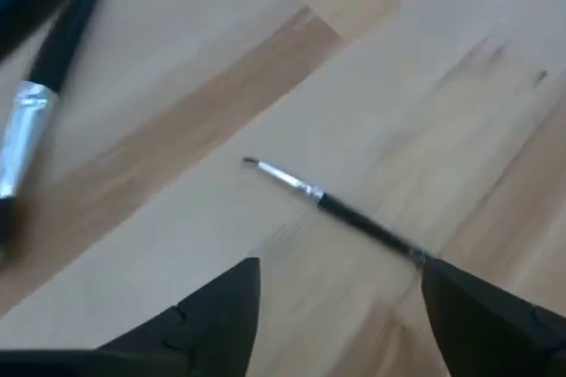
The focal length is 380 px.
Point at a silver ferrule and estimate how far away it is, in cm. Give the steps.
Location: (36, 100)
Edges: (3, 134), (35, 148)
Apparent span = √((35 - 3)² + (148 - 134)²) = 35 px
Actual span ≈ 1.3 cm
Depth = focal length × actual span / apparent span = 380 × 1.3 / 35 = 14.1 cm
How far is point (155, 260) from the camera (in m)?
0.14
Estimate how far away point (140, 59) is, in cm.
16.6
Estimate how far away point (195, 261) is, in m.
0.14
